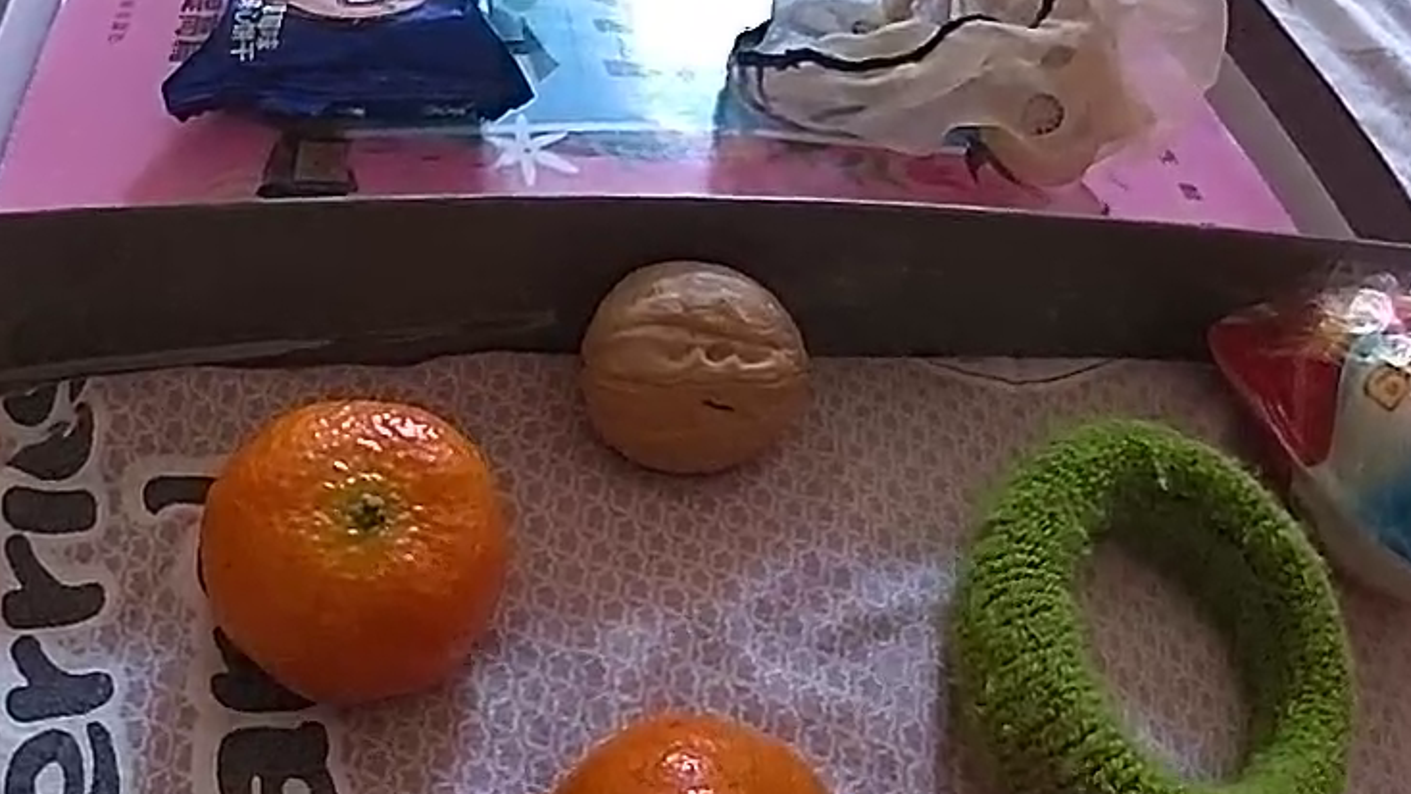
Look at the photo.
Is a rightward move in the image the correct choice for getting from the walnut to the smaller orange seen at (350, 550)? -> no
With the camera turned upside down around its lens axis, which side of the dark blue snack packet seen at (360, 12) would the walnut be on, left or right? -> left
